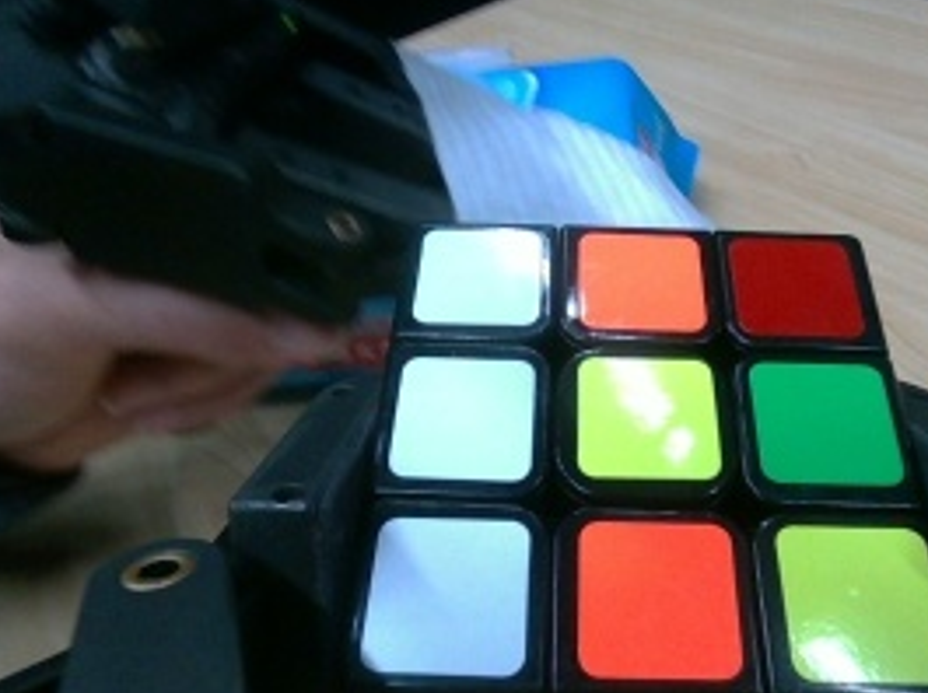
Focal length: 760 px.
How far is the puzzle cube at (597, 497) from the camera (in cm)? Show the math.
Actual size ≈ 5.5 cm
Edges: (372, 497), (922, 497)
Apparent size = 922 - 372 = 550 px
Depth = focal length × actual size / apparent size = 760 × 5.5 / 550 = 7.6 cm
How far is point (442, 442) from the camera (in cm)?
7.9
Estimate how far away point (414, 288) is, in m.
0.094
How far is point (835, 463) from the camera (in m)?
0.076
